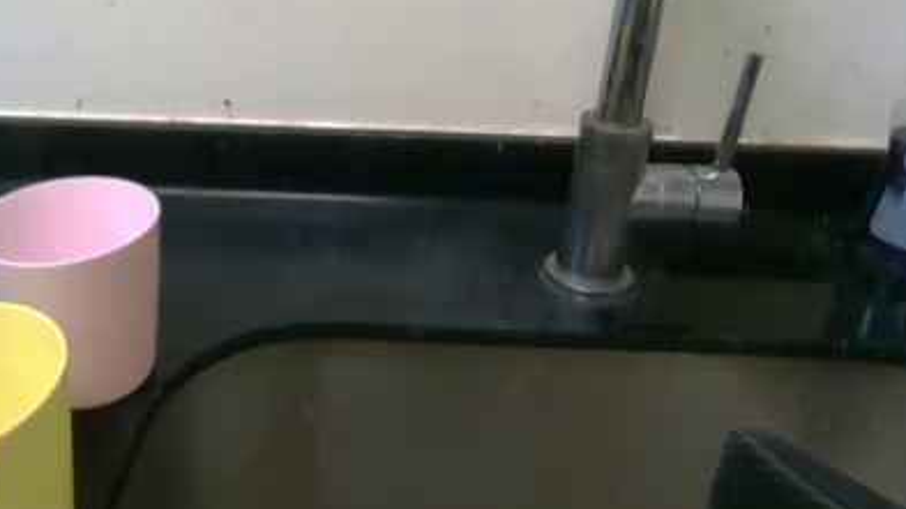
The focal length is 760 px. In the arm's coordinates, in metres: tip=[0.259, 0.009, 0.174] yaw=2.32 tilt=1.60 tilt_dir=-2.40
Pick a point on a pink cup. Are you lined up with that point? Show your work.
Pink cup: at (70, 286)
Where the gripper would land, going straight down: below the picture
Gap right in the picture ≈ -0.111 m
Gap up in the picture ≈ 0.170 m
Picture right, in the arm's axes = (cos(yaw), sin(yaw)) = (cos(2.32), sin(2.32)) = (-0.681, 0.732)
Picture up, in the arm's axes = (-sin(yaw), cos(yaw)) = (-0.732, -0.681)
Move = gap right × picture right + gap up × picture up = -0.111 × (-0.681, 0.732) + 0.170 × (-0.732, -0.681) = (-0.049, -0.197) m
New position = tip + move = (0.259, 0.009) + (-0.049, -0.197) = (0.210, -0.188) m
Length of the move = √((-0.049)² + (-0.197)²) = 0.203 m
Lined up (within 0.02 m)? 0.203 ≥ 0.02, so no
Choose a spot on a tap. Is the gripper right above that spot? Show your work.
Tap: at (639, 44)
Where the gripper would land, going straight down: below the picture
Gap right in the picture ≈ 0.139 m
Gap up in the picture ≈ 0.293 m
Picture right, in the arm's axes = (cos(yaw), sin(yaw)) = (cos(2.32), sin(2.32)) = (-0.681, 0.732)
Picture up, in the arm's axes = (-sin(yaw), cos(yaw)) = (-0.732, -0.681)
Move = gap right × picture right + gap up × picture up = 0.139 × (-0.681, 0.732) + 0.293 × (-0.732, -0.681) = (-0.309, -0.098) m
New position = tip + move = (0.259, 0.009) + (-0.309, -0.098) = (-0.050, -0.089) m
Length of the move = √((-0.309)² + (-0.098)²) = 0.324 m
Lined up (within 0.02 m)? 0.324 ≥ 0.02, so no
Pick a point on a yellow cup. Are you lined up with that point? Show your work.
Yellow cup: at (24, 494)
Where the gripper would land, going straight down: below the picture
Gap right in the picture ≈ -0.101 m
Gap up in the picture ≈ 0.087 m
Picture right, in the arm's axes = (cos(yaw), sin(yaw)) = (cos(2.32), sin(2.32)) = (-0.681, 0.732)
Picture up, in the arm's axes = (-sin(yaw), cos(yaw)) = (-0.732, -0.681)
Move = gap right × picture right + gap up × picture up = -0.101 × (-0.681, 0.732) + 0.087 × (-0.732, -0.681) = (0.005, -0.133) m
New position = tip + move = (0.259, 0.009) + (0.005, -0.133) = (0.264, -0.124) m
Length of the move = √(0.005² + (-0.133)²) = 0.133 m
Lined up (within 0.02 m)? 0.133 ≥ 0.02, so no
